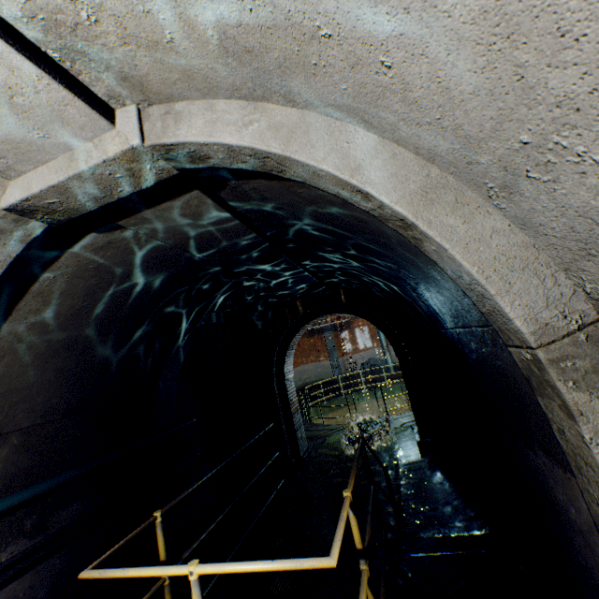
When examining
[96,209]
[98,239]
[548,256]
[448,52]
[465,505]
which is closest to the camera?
[448,52]

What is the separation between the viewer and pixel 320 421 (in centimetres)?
1773

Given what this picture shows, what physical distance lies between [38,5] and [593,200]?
1.95 m

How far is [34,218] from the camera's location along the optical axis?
2.00 metres

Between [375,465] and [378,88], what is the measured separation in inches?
350

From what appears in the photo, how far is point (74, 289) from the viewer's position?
3012 millimetres

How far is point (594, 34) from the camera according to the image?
51 centimetres

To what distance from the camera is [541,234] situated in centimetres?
99

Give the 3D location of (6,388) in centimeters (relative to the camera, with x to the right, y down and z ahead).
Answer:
(-278, 85, 284)

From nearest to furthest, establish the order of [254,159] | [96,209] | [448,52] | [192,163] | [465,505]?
[448,52] → [254,159] → [192,163] → [96,209] → [465,505]

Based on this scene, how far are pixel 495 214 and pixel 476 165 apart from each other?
22 centimetres

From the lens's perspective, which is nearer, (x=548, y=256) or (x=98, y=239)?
(x=548, y=256)

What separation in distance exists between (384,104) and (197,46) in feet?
2.60

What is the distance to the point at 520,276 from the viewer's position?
3.48 ft

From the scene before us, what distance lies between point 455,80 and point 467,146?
23 centimetres

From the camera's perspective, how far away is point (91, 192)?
1.88 metres

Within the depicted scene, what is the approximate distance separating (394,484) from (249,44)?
8.03 meters

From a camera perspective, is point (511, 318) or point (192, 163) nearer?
point (511, 318)

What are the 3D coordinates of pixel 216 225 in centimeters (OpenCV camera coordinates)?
(-82, -74, 296)

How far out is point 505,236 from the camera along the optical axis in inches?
42.8

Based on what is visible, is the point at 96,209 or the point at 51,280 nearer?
the point at 96,209

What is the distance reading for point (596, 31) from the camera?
503 mm

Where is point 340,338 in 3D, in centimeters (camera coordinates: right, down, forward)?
(311, 297, 2291)
